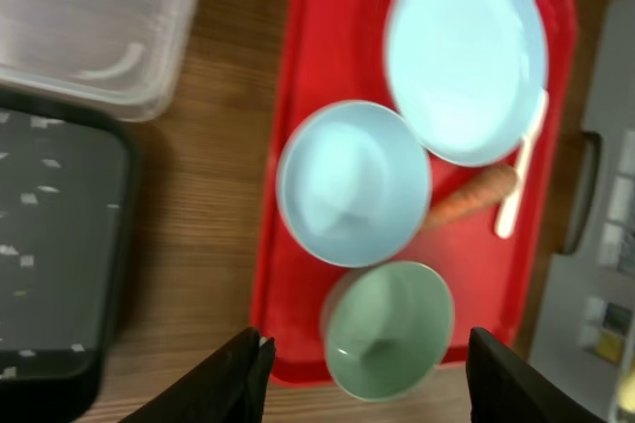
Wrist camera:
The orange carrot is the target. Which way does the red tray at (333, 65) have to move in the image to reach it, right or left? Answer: right
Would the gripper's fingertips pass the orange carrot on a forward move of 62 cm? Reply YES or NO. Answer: YES.
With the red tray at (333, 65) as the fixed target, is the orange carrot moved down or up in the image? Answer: up
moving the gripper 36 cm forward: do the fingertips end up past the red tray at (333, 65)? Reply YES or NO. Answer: YES.
